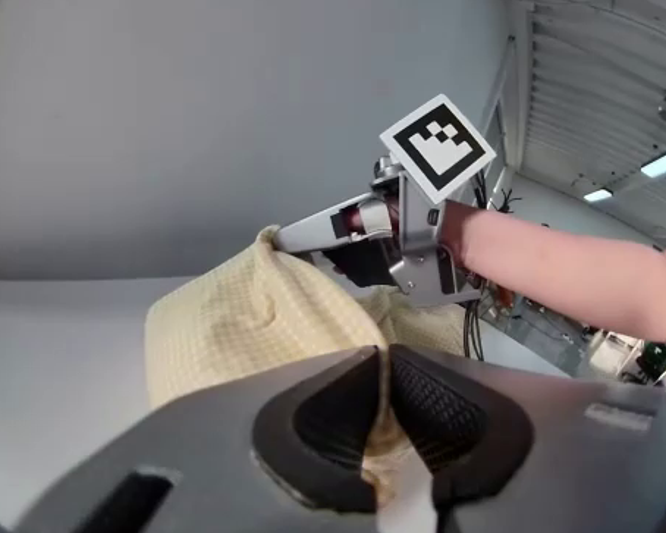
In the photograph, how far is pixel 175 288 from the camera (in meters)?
0.317

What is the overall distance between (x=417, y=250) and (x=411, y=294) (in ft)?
0.138

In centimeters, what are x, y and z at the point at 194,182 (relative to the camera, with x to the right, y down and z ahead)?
(-25.5, -14.3, 36.3)

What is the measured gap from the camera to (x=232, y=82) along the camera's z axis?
30.4cm

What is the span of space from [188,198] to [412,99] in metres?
0.738

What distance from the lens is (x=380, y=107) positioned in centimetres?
54.0

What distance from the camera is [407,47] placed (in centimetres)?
45.6

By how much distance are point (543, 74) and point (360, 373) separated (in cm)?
292.2

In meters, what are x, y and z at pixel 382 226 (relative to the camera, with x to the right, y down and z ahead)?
(0.036, -0.029, 0.159)

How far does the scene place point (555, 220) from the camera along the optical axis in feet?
9.563

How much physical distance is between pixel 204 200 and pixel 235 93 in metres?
0.202

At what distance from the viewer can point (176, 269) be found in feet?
1.358

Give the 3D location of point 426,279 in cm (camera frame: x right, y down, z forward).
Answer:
(7.2, 1.1, 16.2)

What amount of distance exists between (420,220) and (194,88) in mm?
409

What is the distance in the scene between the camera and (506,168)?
325.6 cm

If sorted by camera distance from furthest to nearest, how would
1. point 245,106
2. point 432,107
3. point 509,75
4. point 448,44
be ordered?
point 509,75, point 448,44, point 245,106, point 432,107

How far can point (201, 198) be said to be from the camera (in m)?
0.387

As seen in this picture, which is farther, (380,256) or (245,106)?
(245,106)

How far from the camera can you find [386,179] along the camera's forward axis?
14.3 centimetres

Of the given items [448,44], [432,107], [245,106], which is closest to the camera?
[432,107]

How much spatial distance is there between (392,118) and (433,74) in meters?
0.301

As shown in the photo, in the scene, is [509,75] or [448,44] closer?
[448,44]

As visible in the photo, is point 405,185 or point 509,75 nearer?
point 405,185
